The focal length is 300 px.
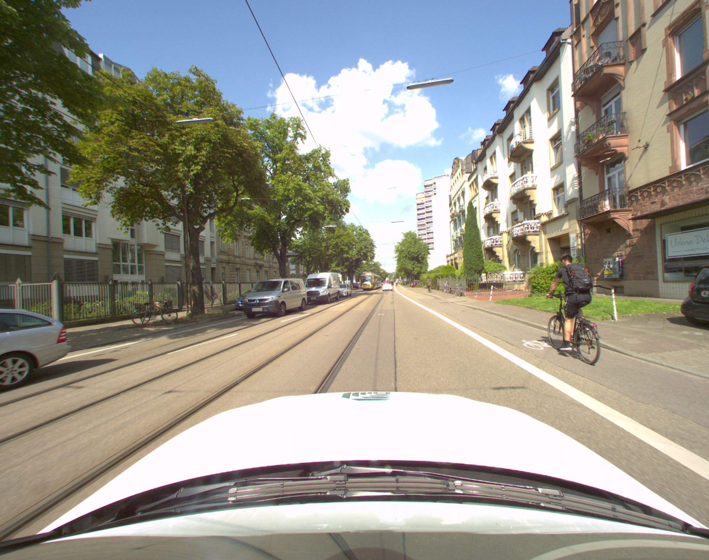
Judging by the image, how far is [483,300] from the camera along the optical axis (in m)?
17.6

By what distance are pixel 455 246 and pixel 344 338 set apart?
47548 millimetres

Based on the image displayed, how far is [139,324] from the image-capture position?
13508 millimetres

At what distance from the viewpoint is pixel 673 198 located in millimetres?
11709

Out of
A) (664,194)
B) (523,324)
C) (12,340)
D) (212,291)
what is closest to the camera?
(12,340)

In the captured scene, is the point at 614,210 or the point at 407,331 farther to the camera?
the point at 614,210

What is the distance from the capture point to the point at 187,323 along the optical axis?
14634 mm

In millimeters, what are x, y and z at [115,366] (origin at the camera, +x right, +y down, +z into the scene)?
(-4923, 1771, 6277)

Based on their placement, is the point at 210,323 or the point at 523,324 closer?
the point at 523,324

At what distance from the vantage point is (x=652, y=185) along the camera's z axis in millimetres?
12588

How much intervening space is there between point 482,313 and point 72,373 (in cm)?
1300

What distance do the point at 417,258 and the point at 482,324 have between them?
63.6 metres

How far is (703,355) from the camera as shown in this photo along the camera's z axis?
5095mm

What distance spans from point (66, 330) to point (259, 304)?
8.41 m

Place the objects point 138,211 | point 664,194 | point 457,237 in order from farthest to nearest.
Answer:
point 457,237, point 138,211, point 664,194

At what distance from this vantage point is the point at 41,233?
1797 centimetres

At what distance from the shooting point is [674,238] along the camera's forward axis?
11.7 metres

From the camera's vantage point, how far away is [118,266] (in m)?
23.7

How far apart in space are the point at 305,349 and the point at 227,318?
11028mm

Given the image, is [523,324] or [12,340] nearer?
[12,340]

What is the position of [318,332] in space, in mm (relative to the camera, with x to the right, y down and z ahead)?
(-1099, 1607, 9174)

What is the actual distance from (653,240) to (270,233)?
77.6 ft

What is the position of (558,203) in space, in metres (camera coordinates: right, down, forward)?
(14.33, -5.29, 20.48)
